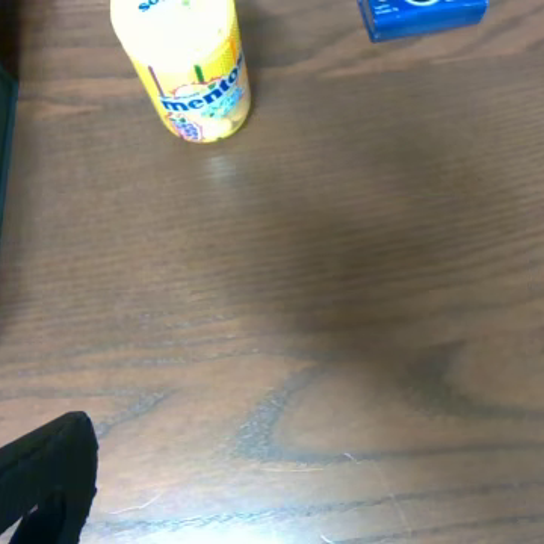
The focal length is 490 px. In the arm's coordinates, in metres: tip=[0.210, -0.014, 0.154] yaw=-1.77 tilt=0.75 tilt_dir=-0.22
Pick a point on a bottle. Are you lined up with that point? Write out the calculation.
Bottle: at (179, 38)
Spot straight below the gripper: (321, 439)
Error right in the picture ≈ -0.067 m
Error up in the picture ≈ 0.169 m
Picture right, in the arm's axes = (cos(yaw), sin(yaw)) = (cos(-1.77), sin(-1.77)) = (-0.198, -0.980)
Picture up, in the arm's axes = (-sin(yaw), cos(yaw)) = (0.980, -0.198)
Move = error right × picture right + error up × picture up = -0.067 × (-0.198, -0.980) + 0.169 × (0.980, -0.198) = (0.179, 0.032) m
New position = tip + move = (0.210, -0.014) + (0.179, 0.032) = (0.389, 0.018) m
Distance to move = √(0.179² + 0.032²) = 0.182 m
Lined up (within 0.02 m)? 0.182 ≥ 0.02, so no
